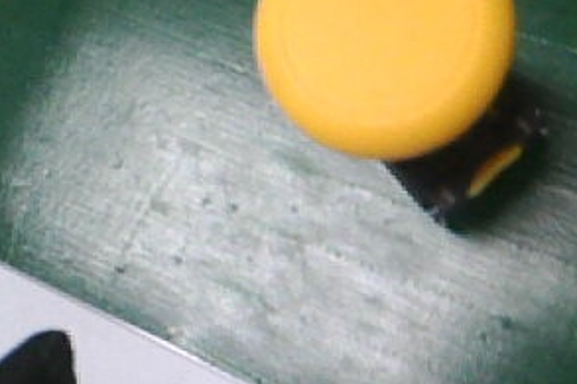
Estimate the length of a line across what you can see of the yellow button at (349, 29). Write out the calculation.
Physical span ≈ 3.8 cm
Edge pixels: (256, 29), (514, 29)
Span in the image = 514 - 256 = 258 px
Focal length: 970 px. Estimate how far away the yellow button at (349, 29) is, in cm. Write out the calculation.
Depth = focal length × physical span / span in the image = 970 × 3.8 / 258 = 14.3 cm
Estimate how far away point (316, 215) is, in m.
0.208
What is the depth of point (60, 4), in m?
0.228
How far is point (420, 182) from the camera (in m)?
0.181
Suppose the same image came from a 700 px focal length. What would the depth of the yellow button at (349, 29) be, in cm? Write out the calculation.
Depth = focal length × physical span / span in the image = 700 × 3.8 / 258 = 10.3 cm
